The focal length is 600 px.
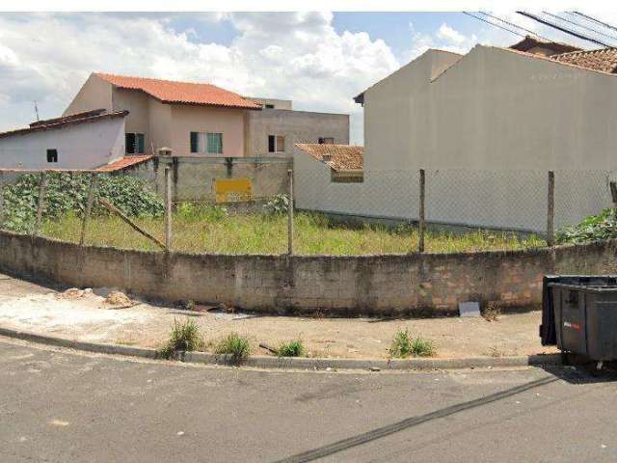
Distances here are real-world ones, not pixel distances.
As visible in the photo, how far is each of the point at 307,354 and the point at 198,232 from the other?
21.0 feet

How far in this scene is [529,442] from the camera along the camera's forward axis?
456cm

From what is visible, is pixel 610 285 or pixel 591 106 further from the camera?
pixel 591 106

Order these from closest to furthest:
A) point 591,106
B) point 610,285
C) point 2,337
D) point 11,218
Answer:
1. point 610,285
2. point 2,337
3. point 11,218
4. point 591,106

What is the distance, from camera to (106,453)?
172 inches

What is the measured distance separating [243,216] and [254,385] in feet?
47.0

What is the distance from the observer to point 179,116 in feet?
92.3

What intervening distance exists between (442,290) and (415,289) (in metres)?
0.40

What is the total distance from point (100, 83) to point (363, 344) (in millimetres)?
25237

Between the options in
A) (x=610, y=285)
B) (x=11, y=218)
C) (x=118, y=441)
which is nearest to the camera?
(x=118, y=441)

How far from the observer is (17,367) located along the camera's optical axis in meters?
6.50

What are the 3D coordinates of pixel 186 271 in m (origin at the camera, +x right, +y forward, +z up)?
(-1.83, 8.98, -0.60)

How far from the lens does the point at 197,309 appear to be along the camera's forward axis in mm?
8812

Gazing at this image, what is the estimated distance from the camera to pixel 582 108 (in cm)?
1609

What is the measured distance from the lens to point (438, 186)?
65.9 ft

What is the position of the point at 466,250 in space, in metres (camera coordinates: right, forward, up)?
(2.29, 8.70, -0.27)

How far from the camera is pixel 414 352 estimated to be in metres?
6.73

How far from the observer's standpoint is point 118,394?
18.7ft

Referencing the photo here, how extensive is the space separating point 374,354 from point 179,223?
1092 centimetres

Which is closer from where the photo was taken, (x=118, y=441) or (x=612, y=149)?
(x=118, y=441)

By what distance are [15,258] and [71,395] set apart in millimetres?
7103

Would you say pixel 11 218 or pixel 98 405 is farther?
pixel 11 218

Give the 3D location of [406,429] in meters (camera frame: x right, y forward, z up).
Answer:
(0.79, 4.84, -1.60)
